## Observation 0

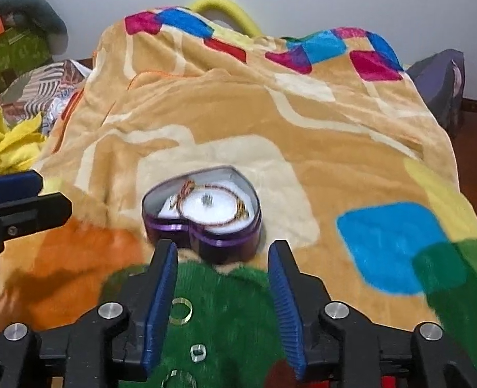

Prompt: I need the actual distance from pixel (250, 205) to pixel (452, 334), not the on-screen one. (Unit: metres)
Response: Pixel (250, 205) and pixel (452, 334) sit about 0.193 meters from each other.

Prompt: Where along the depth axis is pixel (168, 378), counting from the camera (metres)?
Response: Measured from the camera, pixel (168, 378) is 0.177 meters away.

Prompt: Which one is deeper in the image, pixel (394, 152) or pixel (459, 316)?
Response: Of the two, pixel (459, 316) and pixel (394, 152), the farther is pixel (394, 152).

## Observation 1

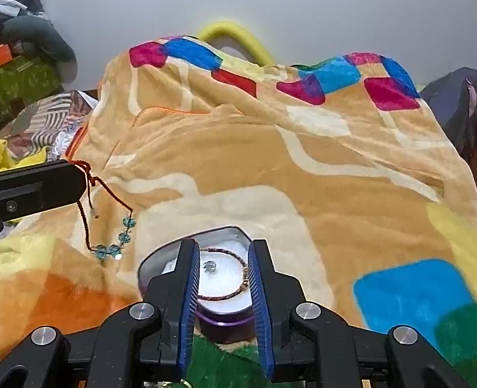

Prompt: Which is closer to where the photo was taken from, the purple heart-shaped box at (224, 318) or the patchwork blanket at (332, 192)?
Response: Between the purple heart-shaped box at (224, 318) and the patchwork blanket at (332, 192), the one closer to the camera is the purple heart-shaped box.

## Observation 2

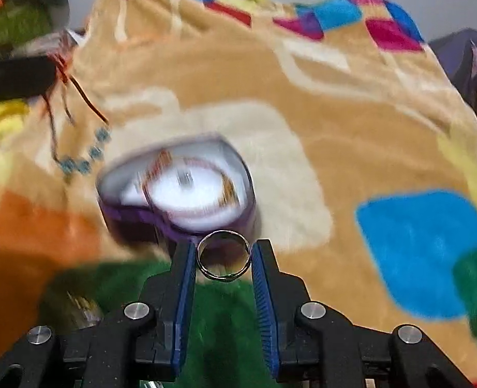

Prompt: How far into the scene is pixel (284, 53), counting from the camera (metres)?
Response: Measured from the camera, pixel (284, 53) is 0.335 meters away.

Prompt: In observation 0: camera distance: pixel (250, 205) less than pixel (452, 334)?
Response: no

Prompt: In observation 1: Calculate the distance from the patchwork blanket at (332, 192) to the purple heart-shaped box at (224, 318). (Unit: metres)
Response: The distance from the patchwork blanket at (332, 192) to the purple heart-shaped box at (224, 318) is 0.186 meters.

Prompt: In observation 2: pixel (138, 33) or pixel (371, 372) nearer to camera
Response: From the camera's viewpoint, the closer of pixel (138, 33) and pixel (371, 372) is pixel (371, 372).

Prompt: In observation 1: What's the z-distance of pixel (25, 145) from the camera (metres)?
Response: Pixel (25, 145) is at a depth of 0.888 meters.

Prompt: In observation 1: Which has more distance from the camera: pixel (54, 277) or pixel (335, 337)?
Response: Of pixel (335, 337) and pixel (54, 277), the one with the larger depth is pixel (54, 277).

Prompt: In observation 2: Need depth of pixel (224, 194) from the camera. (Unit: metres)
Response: Pixel (224, 194) has a depth from the camera of 0.200 meters.

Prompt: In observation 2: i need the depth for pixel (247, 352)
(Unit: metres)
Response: Measured from the camera, pixel (247, 352) is 0.142 meters away.

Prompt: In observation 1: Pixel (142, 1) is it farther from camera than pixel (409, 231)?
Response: yes

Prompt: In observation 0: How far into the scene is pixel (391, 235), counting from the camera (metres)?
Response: By my estimate, pixel (391, 235) is 0.253 meters from the camera.

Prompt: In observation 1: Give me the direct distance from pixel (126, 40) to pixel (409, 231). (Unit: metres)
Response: The actual distance between pixel (126, 40) and pixel (409, 231) is close to 1.595 meters.

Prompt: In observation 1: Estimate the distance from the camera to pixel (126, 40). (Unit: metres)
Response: The estimated depth of pixel (126, 40) from the camera is 1.427 meters.

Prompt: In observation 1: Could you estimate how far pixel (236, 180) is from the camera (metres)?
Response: Measured from the camera, pixel (236, 180) is 0.344 meters away.

